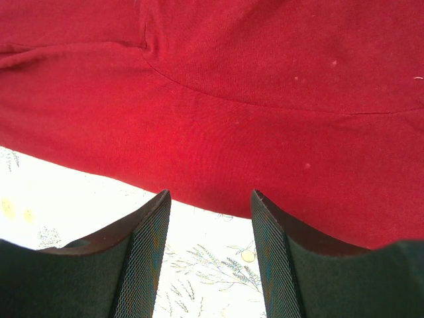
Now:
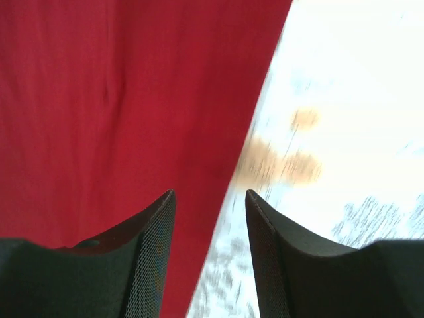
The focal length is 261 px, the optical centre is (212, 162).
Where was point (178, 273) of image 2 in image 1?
hidden
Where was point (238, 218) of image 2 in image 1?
[196, 232]
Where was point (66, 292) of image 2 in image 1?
on the gripper
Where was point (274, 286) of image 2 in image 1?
on the gripper
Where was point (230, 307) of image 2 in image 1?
out of view
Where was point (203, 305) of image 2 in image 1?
out of view
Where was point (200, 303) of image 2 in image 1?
out of view
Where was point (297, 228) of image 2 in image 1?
on the gripper
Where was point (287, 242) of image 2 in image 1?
on the gripper
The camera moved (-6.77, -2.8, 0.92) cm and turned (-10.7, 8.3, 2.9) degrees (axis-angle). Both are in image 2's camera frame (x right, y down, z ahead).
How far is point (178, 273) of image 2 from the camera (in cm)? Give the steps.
Match in image 1: hidden, so can't triangulate
Depth by eye ~ 25.3 cm
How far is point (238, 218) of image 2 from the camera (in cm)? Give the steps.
Match in image 1: (196, 232)
Lens distortion: small
With the camera's turn undone = (196, 232) rotated by (10.7, -8.3, -2.9) degrees = (161, 184)
Shift in x = 161 - 238 = -77 px
Pixels from centre = 161 - 212 = -51 px
Depth = (focal length * move right - pixels from centre * move ahead) / shift = (261 * (-6.77) - (-51) * 0.92) / (-77) = (-1766.97 - (-46.92)) / (-77) = -1720.05 / (-77) = 22.3 cm
